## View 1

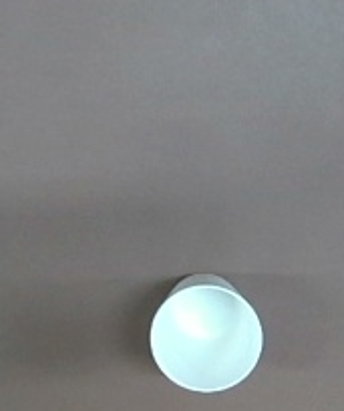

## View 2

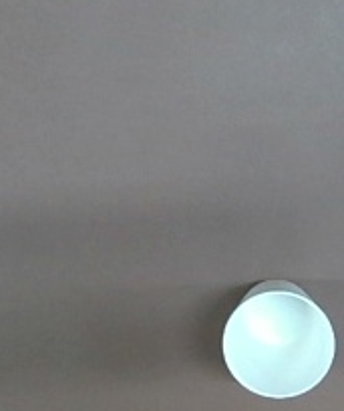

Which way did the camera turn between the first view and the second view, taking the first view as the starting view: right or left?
left
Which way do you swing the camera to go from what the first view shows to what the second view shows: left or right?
left
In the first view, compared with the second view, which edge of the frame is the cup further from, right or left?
right
